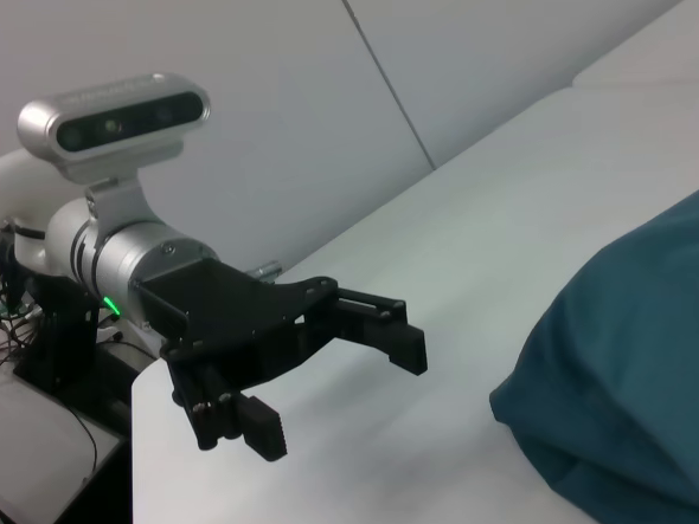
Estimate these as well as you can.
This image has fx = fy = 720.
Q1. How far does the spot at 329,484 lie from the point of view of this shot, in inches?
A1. It's 17.0 inches away.

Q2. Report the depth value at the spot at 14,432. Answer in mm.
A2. 1925 millimetres, roughly.

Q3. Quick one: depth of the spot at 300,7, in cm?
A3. Estimated at 81.4 centimetres.

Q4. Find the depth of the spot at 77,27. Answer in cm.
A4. 73.3 centimetres from the camera.

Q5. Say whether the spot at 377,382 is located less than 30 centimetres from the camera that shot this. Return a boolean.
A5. False

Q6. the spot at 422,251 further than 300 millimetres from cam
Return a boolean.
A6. True

